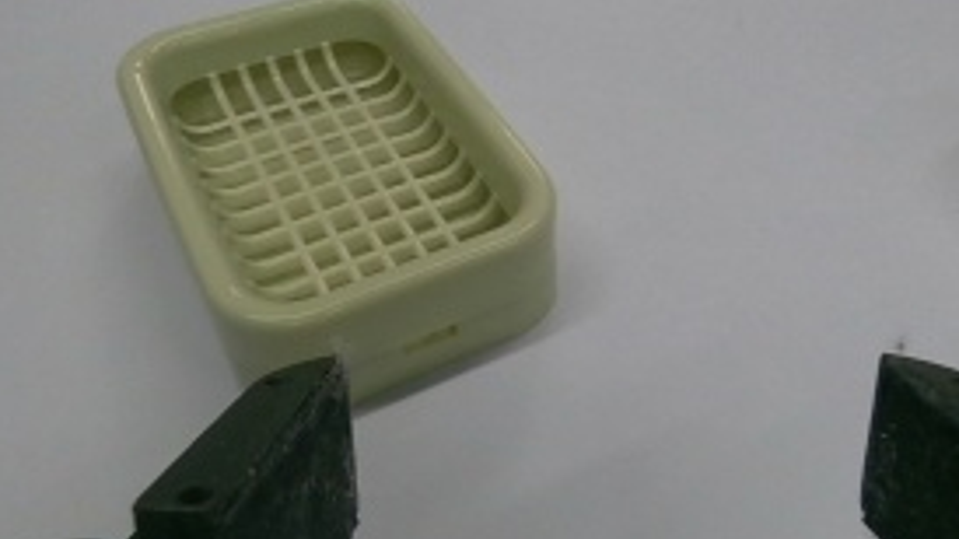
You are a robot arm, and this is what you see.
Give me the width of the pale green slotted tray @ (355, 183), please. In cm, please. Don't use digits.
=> Eight centimetres
